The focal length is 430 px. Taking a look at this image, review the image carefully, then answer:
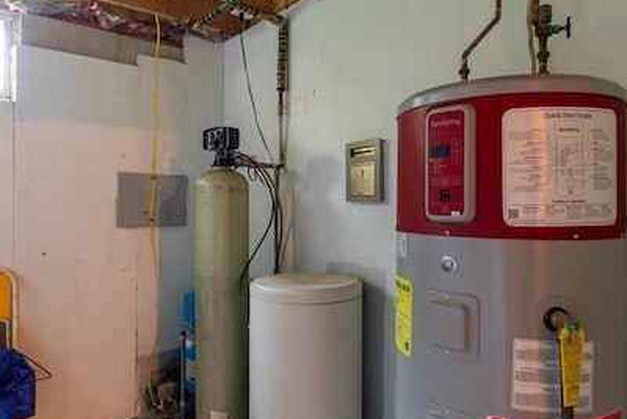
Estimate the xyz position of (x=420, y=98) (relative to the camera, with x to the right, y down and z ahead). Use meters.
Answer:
(0.27, -0.28, 1.08)

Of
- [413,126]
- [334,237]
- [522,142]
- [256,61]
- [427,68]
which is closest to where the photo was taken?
[522,142]

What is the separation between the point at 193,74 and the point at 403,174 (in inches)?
83.6

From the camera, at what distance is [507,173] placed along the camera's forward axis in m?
0.92

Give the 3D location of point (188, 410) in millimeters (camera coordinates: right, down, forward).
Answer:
(-760, 1219, 2627)

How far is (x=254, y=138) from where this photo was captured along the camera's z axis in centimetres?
267

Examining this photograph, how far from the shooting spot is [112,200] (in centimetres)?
255

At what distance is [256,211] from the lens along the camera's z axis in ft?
8.84

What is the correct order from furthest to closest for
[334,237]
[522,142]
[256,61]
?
[256,61] → [334,237] → [522,142]

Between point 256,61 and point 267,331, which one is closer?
point 267,331

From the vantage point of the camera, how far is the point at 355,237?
200cm

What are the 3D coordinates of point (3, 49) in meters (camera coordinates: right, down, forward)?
(-1.71, -0.89, 2.33)

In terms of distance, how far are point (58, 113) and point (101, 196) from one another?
0.51m

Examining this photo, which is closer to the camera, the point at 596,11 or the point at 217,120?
the point at 596,11

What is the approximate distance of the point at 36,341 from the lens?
2.35 m

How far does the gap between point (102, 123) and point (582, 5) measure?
2407 millimetres

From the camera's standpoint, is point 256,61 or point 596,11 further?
point 256,61

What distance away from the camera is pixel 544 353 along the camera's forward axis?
3.05 feet

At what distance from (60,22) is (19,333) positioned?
5.74ft

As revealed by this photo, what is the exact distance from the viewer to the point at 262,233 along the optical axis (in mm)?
2649

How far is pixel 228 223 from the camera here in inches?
82.9

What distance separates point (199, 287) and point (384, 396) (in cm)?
101

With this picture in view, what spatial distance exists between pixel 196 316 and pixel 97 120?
1310 millimetres
